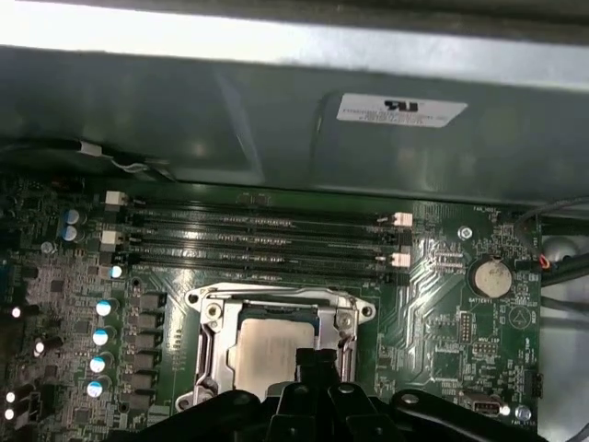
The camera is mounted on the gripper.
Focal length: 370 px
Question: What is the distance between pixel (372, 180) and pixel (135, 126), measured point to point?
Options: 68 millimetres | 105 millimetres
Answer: 105 millimetres

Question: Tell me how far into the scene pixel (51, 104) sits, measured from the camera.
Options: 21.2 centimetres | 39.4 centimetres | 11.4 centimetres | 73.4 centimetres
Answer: 11.4 centimetres

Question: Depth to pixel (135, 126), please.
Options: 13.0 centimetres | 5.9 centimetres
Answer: 13.0 centimetres

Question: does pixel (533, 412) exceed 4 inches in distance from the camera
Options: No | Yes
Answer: Yes

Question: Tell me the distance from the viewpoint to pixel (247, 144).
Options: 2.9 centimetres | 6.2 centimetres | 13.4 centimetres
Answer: 13.4 centimetres

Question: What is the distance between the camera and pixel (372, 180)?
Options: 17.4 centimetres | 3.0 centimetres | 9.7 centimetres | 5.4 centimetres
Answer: 17.4 centimetres

